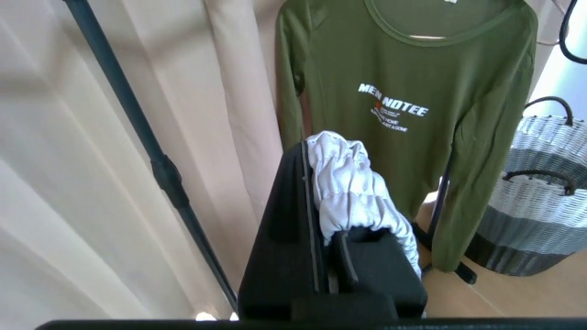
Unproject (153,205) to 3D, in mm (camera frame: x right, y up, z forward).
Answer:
(-330, -95, 707)

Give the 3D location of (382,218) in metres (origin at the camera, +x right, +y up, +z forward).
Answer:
(0.025, -0.015, 0.086)

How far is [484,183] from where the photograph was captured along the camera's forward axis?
2.191 ft

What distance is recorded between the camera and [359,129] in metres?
0.682

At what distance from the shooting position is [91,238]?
65.7 cm

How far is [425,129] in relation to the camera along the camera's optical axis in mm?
621

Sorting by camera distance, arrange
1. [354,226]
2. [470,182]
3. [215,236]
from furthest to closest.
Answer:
[215,236]
[470,182]
[354,226]

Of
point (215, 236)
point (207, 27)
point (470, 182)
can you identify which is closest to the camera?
point (207, 27)

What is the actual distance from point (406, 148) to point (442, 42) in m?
0.234

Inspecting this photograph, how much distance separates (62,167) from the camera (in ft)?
1.810

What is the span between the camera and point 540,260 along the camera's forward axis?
1003mm

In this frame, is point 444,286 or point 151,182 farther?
point 444,286

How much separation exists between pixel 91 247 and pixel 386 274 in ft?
2.537

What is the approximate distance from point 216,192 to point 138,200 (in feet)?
0.692

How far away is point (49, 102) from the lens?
497mm

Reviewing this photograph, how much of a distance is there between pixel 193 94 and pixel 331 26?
31.1 cm

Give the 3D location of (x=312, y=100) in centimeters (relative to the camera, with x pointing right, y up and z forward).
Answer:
(4.2, 14.4, 66.0)

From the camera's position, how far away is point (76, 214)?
0.606 metres

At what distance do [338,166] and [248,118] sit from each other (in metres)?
0.556

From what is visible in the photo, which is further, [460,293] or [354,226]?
[460,293]

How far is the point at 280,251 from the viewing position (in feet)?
0.259

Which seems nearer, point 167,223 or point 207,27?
point 207,27

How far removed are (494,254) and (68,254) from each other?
127.4 cm
